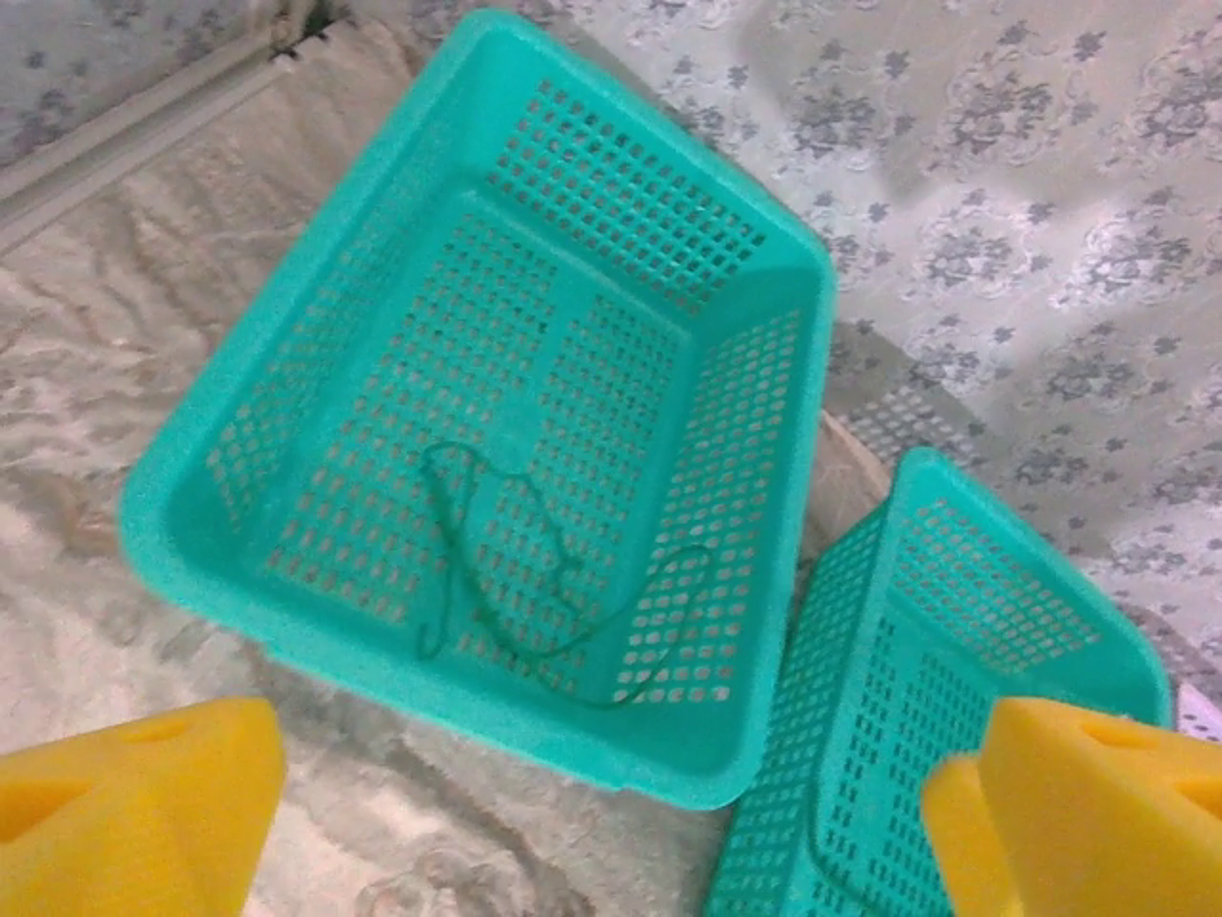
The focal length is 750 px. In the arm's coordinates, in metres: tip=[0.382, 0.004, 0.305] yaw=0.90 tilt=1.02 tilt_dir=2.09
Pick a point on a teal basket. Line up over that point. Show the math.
Teal basket: at (485, 467)
Spot straight below the gripper: (278, 806)
Error right in the picture: about 0.073 m
Error up in the picture: about 0.174 m
Picture right, in the arm's axes = (cos(yaw), sin(yaw)) = (cos(0.90), sin(0.90)) = (0.622, 0.783)
Picture up, in the arm's axes = (-sin(yaw), cos(yaw)) = (-0.783, 0.622)
Move = error right * picture right + error up * picture up = 0.073 * (0.622, 0.783) + 0.174 * (-0.783, 0.622) = (-0.091, 0.165) m
Goal = tip + move = (0.382, 0.004) + (-0.091, 0.165) = (0.291, 0.169) m
Distance to move = sqrt((-0.091)^2 + 0.165^2) = 0.188 m
Lined up before the move (within 0.02 m)? 0.188 >= 0.02, so no
